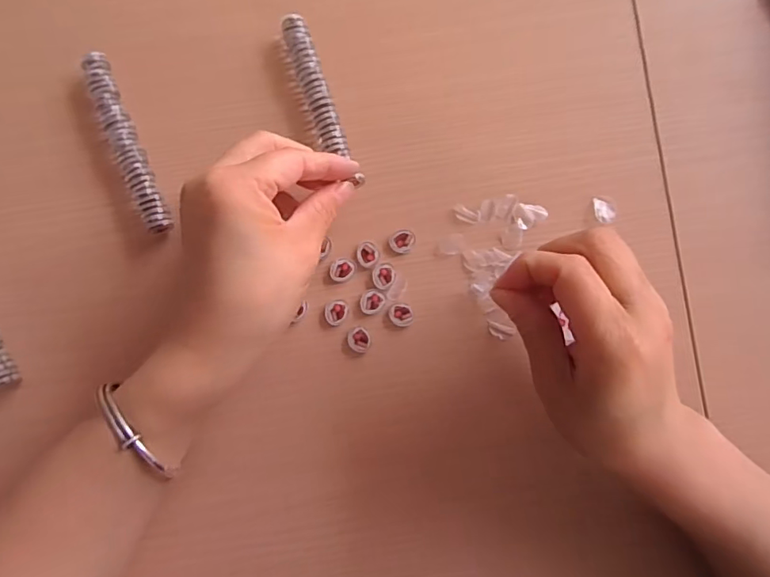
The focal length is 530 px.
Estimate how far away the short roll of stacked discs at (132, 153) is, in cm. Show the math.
Opposite edges: (88, 54), (161, 233)
Actual size ~ 11.3 cm
Size in pixels = sqrt((161 - 88)**2 + (233 - 54)**2) = 193 px
Depth = focal length * actual size / size in pixels = 530 * 11.3 / 193 = 31.0 cm
